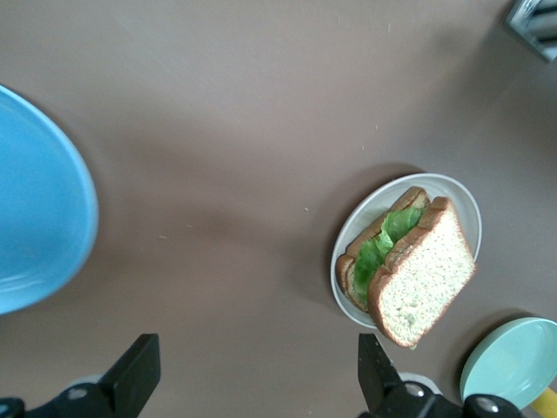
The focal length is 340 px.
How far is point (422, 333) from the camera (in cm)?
36.4
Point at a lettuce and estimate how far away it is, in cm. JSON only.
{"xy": [399, 222], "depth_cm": 35.8}
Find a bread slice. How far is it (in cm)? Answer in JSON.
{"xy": [428, 267], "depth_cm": 35.1}
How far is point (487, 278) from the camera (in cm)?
48.3
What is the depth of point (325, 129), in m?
0.339
